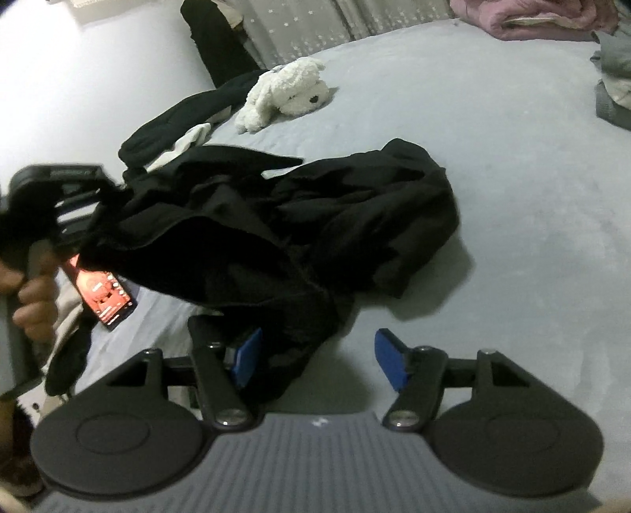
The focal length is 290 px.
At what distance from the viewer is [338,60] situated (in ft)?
2.840

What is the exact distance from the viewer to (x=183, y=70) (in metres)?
1.836

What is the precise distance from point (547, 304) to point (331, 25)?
249.5 cm

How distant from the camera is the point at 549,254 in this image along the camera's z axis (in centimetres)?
15.8

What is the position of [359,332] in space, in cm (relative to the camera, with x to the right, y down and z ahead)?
(2.8, 4.7, 19.2)

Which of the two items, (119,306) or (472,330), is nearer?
(472,330)

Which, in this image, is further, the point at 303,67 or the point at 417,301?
the point at 303,67

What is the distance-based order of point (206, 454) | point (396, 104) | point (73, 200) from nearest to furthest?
1. point (206, 454)
2. point (73, 200)
3. point (396, 104)

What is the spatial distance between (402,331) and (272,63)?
2.693 metres

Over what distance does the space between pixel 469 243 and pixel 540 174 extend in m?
0.115

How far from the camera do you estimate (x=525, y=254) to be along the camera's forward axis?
0.168 m

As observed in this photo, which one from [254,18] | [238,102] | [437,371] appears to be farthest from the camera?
[254,18]

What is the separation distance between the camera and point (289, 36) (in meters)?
1.893

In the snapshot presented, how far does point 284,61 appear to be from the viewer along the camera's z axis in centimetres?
209.3

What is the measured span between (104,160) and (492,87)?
1936 mm

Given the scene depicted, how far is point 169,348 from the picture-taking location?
0.260 meters

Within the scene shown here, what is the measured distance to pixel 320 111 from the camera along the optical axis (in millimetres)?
521

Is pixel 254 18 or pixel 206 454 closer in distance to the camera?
pixel 206 454

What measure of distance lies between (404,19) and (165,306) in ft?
8.025

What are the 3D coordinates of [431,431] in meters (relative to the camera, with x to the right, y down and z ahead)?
(0.023, 0.035, 0.050)

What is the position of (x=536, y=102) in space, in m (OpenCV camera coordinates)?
(0.300, -0.219, 0.273)

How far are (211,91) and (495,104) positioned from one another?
0.938 meters

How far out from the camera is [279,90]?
51.3cm
